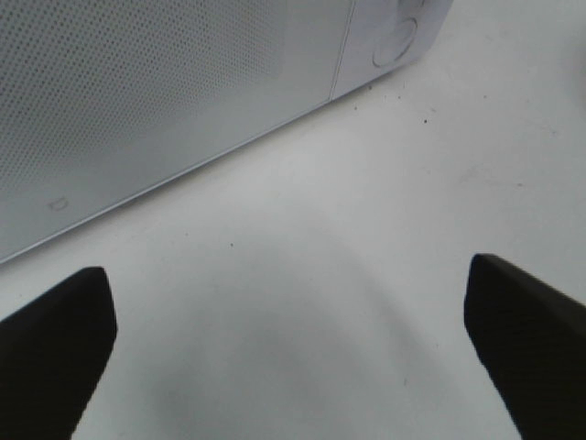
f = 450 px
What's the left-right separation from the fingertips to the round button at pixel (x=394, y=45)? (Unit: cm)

7.2 centimeters right, roughly.

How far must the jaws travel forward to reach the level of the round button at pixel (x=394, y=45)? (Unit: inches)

That'd be 8.6 inches.

